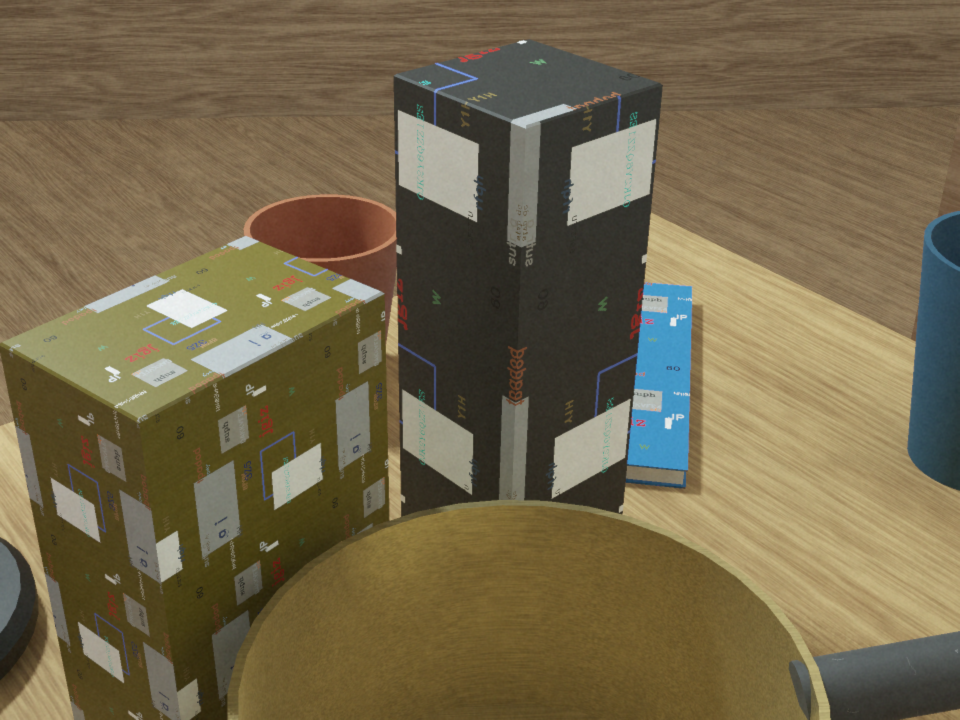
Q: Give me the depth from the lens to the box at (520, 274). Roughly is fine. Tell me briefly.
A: It's 17 in away.
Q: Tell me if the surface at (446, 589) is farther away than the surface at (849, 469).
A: No.
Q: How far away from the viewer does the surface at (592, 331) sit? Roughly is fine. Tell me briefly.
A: It's about 19 in away.
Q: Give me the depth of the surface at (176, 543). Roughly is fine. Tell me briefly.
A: Depth: 15 in.
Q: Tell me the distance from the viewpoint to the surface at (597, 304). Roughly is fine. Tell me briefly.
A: That's 19 in.
